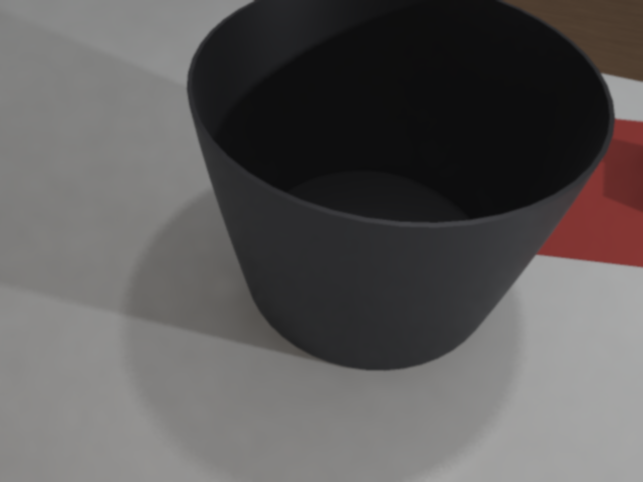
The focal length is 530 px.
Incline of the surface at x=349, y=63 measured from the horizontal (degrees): 85
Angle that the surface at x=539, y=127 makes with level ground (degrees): 85
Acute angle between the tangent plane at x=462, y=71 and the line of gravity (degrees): 5
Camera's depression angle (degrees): 50
